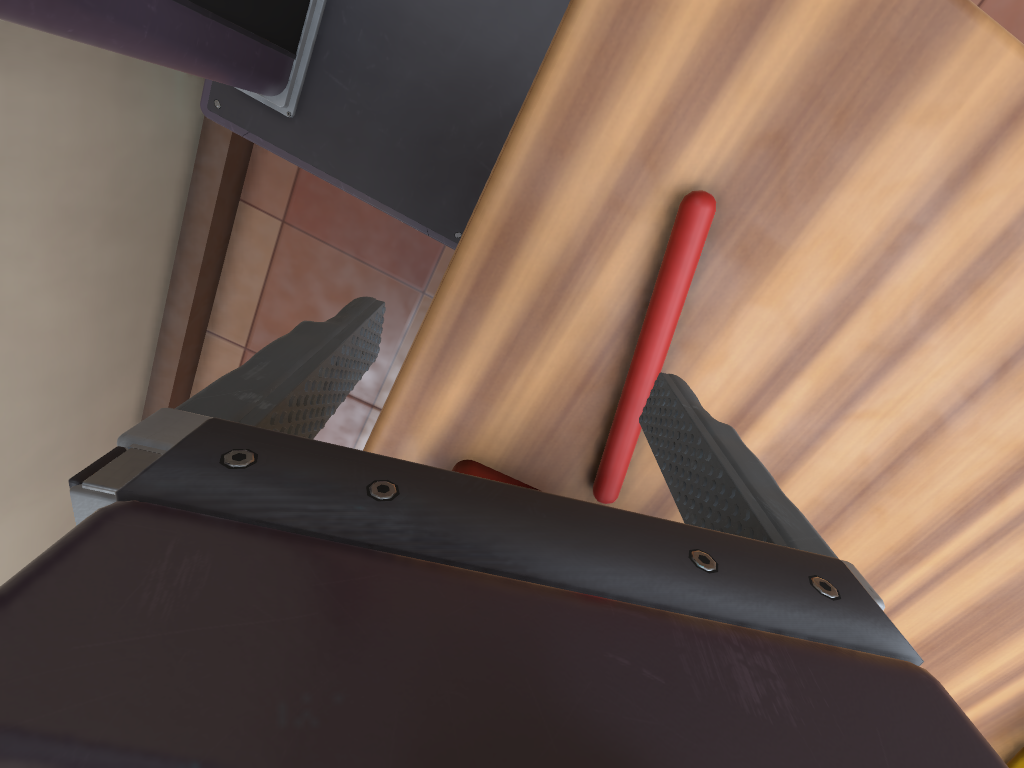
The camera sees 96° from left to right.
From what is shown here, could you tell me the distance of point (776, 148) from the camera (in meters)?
0.21

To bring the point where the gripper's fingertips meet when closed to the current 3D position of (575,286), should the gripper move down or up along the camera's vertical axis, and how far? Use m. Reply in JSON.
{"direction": "up", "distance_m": 0.042}

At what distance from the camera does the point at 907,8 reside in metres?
0.19

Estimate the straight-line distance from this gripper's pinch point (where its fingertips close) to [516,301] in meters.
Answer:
0.07

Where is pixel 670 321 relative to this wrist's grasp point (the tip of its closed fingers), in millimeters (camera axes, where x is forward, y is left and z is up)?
(43, -76, 23)

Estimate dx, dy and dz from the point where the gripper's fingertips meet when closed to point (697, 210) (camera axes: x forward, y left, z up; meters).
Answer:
(0.021, -0.081, 0.070)

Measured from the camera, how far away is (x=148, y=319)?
3.032ft

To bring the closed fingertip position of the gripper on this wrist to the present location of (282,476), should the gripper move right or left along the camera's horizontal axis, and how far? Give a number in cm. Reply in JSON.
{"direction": "left", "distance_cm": 3.5}

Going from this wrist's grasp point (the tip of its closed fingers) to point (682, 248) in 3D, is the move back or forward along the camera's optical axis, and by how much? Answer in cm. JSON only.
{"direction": "forward", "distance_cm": 2.8}

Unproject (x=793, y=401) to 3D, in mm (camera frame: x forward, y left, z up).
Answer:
(262, -161, -10)

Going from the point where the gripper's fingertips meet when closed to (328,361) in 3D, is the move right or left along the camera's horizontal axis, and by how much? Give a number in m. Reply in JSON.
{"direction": "left", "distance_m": 0.053}

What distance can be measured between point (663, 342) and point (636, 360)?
0.66 inches

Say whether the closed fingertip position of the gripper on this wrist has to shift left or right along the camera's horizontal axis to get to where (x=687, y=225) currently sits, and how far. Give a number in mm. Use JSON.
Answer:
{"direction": "right", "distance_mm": 78}

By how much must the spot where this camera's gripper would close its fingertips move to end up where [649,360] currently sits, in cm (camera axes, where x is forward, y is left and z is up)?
(5.2, -6.8, 0.4)

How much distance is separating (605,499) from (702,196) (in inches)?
6.72

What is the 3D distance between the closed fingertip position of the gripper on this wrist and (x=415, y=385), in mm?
98

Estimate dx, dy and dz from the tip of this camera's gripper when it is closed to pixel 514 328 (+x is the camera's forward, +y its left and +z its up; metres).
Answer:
(0.063, 0.001, 0.022)

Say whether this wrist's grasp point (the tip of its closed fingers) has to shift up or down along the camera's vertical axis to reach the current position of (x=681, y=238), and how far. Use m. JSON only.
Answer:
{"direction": "up", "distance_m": 0.059}

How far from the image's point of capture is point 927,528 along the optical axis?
298 millimetres
